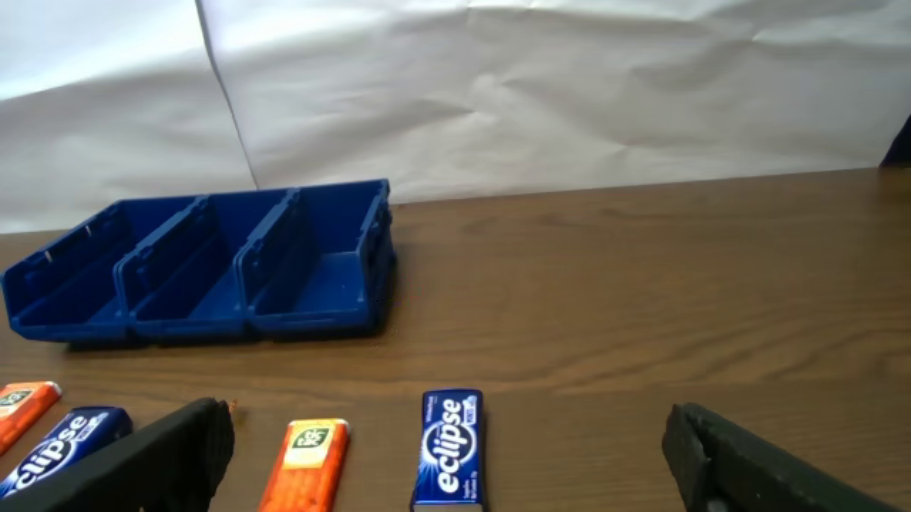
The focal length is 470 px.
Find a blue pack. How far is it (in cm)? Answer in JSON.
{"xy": [451, 448], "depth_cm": 26.4}
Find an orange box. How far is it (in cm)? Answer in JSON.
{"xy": [315, 462], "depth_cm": 27.2}
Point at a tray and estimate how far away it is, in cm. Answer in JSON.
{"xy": [199, 307], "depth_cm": 44.7}
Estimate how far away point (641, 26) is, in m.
0.51
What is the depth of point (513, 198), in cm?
61.2
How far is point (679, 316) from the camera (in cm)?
38.0
